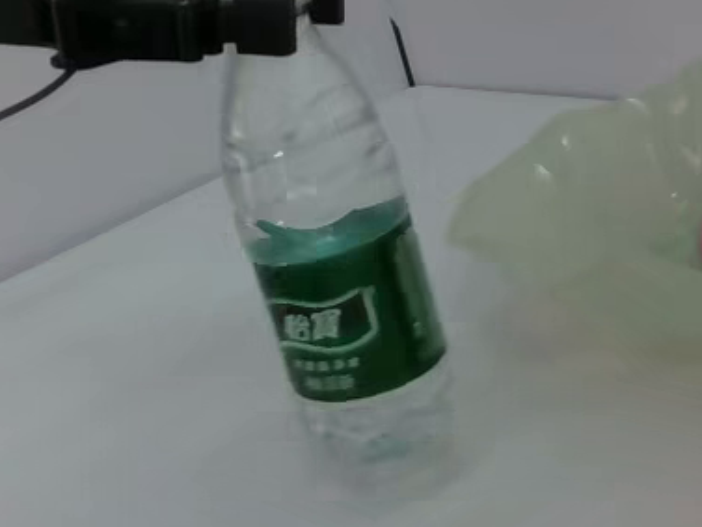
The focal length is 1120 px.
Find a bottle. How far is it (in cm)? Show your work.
Position in the image: (313, 179)
Opposite edges: (255, 271), (412, 229)
Span in pixels = sqrt((412 - 255)^2 + (271 - 229)^2) = 163 px
Real span ≈ 5.7 cm
Distance = focal length * real span / span in pixels = 1120 * 5.7 / 163 = 39.2 cm
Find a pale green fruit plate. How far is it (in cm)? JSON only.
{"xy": [589, 216], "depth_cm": 53.0}
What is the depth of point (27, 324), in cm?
74.5
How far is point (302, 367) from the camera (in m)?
0.408
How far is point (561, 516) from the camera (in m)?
0.380
